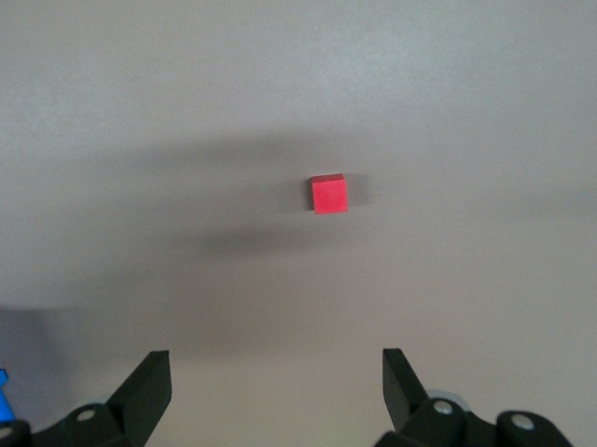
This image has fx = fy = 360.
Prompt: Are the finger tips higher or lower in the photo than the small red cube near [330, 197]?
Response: lower

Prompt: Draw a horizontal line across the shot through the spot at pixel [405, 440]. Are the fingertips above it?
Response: yes

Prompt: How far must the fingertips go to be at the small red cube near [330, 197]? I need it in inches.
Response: 9.5 in

